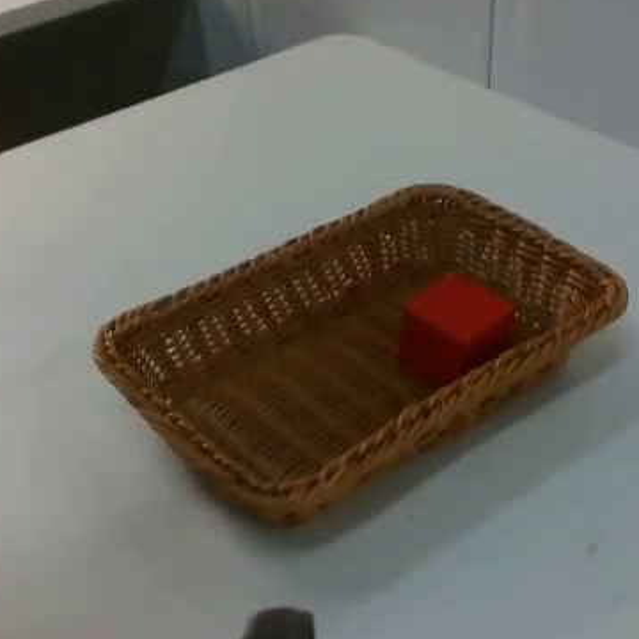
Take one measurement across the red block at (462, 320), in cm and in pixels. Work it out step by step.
Physical span ≈ 7.2 cm
Edges: (400, 358), (500, 298)
Apparent span = √((500 - 400)² + (358 - 298)²) = 117 px
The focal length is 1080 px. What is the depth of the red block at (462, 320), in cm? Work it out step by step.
Depth = focal length × physical span / apparent span = 1080 × 7.2 / 117 = 66.5 cm
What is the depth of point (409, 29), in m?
1.09
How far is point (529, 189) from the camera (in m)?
0.89
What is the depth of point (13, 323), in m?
0.76
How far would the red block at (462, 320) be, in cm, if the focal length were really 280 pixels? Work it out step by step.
Depth = focal length × physical span / apparent span = 280 × 7.2 / 117 = 17.2 cm
